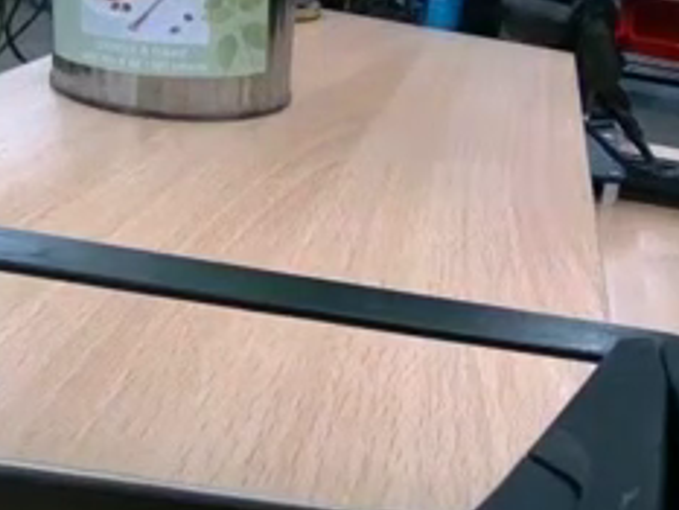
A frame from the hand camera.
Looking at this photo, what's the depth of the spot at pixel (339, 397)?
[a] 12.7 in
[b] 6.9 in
[b]
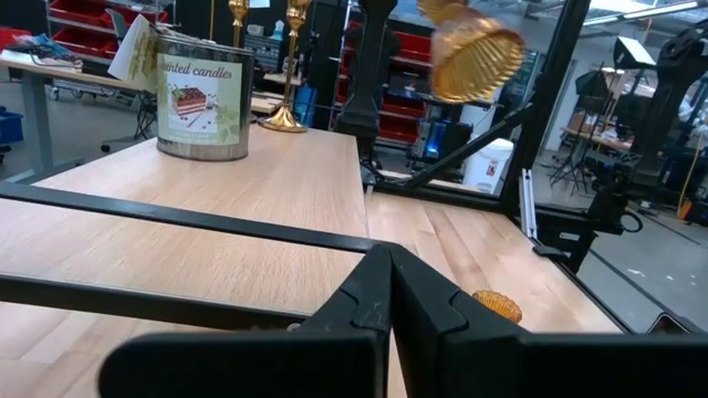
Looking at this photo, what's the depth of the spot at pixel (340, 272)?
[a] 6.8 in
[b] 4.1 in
[a]
